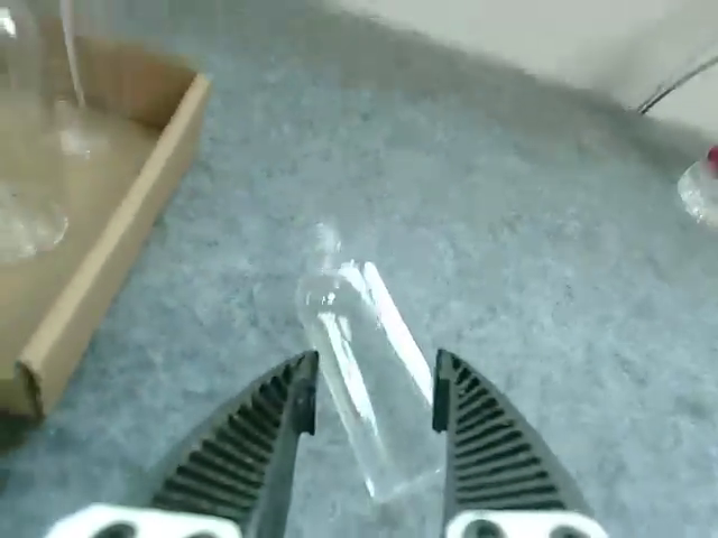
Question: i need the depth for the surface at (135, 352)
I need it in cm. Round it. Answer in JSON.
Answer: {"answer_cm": 18}

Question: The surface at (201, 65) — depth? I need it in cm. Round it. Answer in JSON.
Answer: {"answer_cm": 28}

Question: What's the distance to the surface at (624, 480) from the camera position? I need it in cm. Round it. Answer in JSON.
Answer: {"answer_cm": 23}

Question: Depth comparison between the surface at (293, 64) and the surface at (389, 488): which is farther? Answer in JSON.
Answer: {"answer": "surface at (293, 64)"}

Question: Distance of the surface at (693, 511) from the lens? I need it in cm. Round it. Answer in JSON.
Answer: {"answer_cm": 23}

